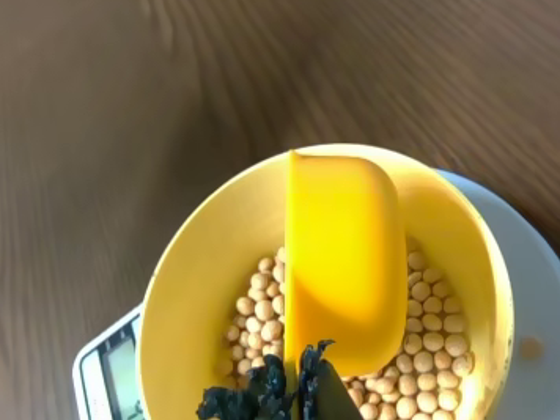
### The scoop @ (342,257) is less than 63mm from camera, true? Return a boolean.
false

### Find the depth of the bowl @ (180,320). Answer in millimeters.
186mm

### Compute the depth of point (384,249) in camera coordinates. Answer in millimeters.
131mm

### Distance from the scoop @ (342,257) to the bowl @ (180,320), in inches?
3.3in

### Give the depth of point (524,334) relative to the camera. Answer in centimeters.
16.9cm

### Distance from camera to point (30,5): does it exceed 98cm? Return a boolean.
false

